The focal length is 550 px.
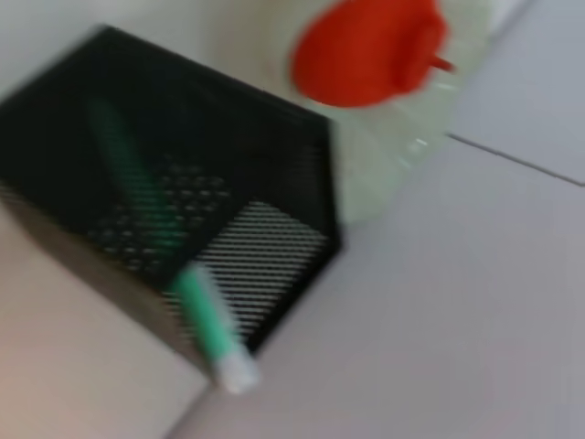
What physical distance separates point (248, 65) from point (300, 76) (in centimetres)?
3.1

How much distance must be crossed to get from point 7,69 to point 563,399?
0.372 m

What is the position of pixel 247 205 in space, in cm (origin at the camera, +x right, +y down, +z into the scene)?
(-1.4, -0.4, 14.8)

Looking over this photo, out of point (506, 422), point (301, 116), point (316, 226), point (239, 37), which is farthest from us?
point (506, 422)

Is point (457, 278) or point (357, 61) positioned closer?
point (357, 61)

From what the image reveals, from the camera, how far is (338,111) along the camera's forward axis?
0.367 metres

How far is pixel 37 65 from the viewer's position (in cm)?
19.9

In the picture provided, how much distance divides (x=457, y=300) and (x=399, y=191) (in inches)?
4.52

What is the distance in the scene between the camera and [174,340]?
0.176m

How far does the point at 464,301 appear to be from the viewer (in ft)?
1.395

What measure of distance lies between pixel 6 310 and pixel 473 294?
0.320 meters

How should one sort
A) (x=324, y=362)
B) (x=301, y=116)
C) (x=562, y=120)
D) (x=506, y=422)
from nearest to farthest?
(x=301, y=116) → (x=506, y=422) → (x=324, y=362) → (x=562, y=120)

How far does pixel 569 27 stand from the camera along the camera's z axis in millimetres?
569

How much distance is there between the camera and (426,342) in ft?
1.355

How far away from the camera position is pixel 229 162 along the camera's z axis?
0.516ft

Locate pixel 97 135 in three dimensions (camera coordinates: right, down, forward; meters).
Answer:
(-0.063, -0.027, 0.174)

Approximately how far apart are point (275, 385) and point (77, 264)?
25.4 centimetres

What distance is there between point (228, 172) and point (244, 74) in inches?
5.84

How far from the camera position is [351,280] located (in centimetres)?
45.3

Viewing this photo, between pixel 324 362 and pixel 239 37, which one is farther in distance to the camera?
pixel 324 362

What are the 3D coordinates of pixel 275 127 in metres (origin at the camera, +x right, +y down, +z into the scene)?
(-0.007, -0.027, 0.162)

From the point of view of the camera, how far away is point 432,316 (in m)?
0.423
